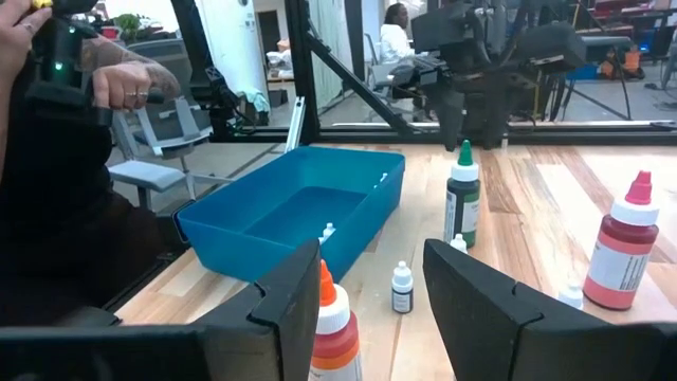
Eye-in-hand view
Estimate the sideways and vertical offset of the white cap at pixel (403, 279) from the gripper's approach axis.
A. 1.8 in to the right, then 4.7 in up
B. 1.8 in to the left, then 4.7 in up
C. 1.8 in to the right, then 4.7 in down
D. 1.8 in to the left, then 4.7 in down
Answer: C
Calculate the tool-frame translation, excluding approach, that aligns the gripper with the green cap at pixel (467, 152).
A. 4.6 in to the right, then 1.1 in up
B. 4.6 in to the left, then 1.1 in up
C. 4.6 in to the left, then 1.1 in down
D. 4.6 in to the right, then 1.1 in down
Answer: D
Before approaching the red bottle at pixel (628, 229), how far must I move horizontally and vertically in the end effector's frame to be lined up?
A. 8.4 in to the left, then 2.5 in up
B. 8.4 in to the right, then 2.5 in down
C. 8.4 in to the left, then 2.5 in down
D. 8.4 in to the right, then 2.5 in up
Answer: B
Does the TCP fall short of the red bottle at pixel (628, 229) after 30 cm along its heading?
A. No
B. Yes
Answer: A
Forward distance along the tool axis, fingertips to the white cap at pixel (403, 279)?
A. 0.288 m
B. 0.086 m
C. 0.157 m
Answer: C
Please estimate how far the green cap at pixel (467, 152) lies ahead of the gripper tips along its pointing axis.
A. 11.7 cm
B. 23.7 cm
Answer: B
